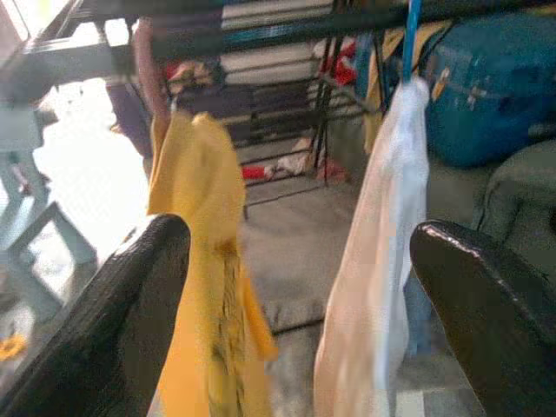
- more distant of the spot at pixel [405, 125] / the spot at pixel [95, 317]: the spot at pixel [405, 125]
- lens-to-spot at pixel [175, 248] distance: 9 cm
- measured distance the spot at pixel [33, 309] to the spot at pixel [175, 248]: 131 cm
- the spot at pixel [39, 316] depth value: 112 cm
